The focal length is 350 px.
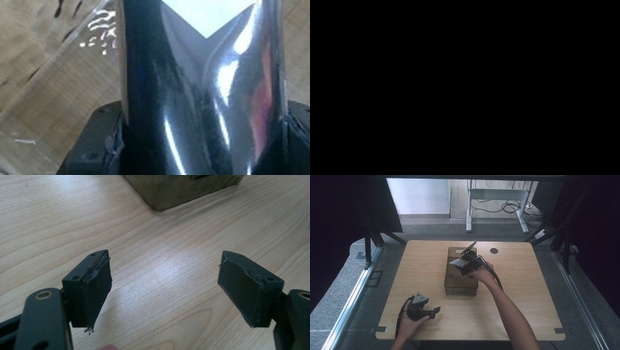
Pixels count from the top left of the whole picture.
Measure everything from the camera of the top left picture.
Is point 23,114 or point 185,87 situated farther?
point 23,114

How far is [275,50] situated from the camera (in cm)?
7.9

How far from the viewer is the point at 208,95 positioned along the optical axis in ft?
0.244

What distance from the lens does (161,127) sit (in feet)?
0.248

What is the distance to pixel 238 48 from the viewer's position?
76 mm

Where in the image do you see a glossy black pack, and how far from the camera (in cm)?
(198, 76), 7.5 cm

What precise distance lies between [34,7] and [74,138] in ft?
0.248

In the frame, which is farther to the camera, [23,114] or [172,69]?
[23,114]

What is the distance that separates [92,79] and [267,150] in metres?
0.144

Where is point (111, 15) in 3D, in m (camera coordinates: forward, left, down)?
(0.211, 0.025, -0.043)

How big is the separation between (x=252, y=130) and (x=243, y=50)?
18mm

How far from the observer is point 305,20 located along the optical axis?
199 mm

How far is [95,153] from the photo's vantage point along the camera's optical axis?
7.2 centimetres

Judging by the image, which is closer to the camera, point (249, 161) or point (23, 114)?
point (249, 161)

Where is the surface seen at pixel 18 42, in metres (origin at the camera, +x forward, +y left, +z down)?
(0.174, 0.066, -0.022)

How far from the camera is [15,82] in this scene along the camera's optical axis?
19.5 centimetres

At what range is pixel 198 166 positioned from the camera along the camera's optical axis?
7.3cm

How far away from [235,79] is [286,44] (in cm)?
13.8
